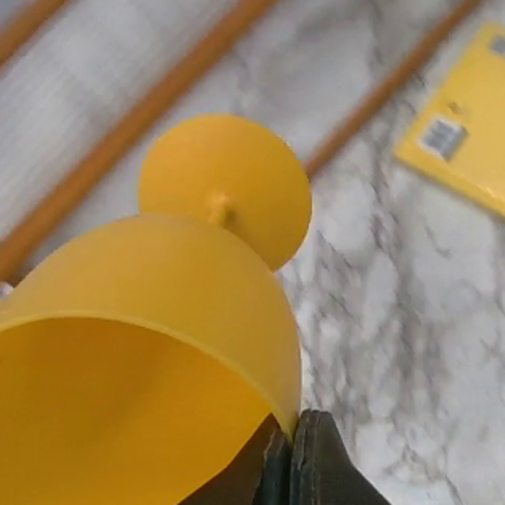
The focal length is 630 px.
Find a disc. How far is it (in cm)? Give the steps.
Location: (219, 169)
Edge pixels: (151, 146), (309, 215)
Size in the image = √((309 − 151)² + (215 − 146)²) = 172 px
Actual size ≈ 7.0 cm
Distance from the camera = focal length × actual size ÷ size in the image = 630 × 7.0 ÷ 172 = 25.6 cm
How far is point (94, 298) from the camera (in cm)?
12.7
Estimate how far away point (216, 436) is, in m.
0.193
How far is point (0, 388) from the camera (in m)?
0.157
